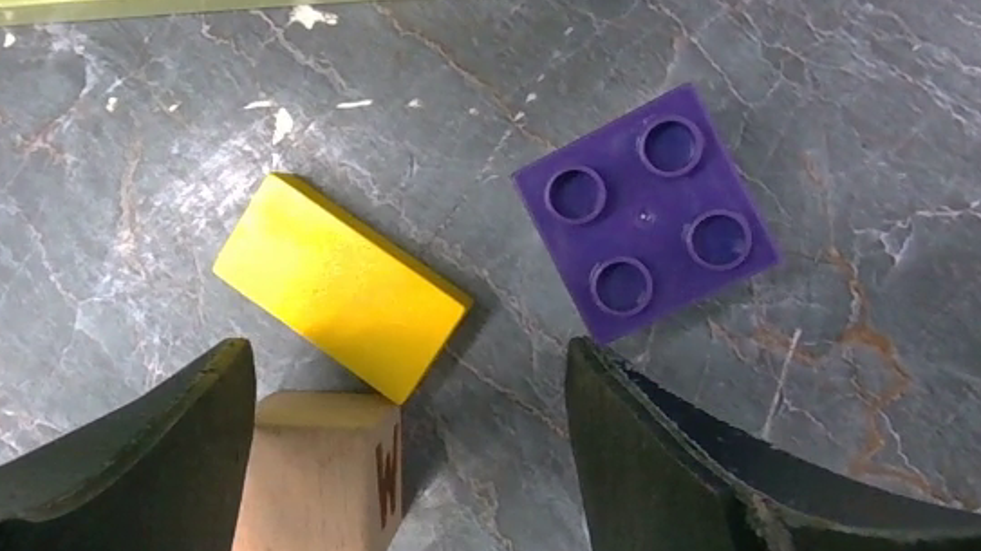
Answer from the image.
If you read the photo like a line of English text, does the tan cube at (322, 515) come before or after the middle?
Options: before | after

before

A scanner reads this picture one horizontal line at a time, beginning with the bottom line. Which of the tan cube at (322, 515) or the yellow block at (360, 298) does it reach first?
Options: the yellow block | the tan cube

the tan cube

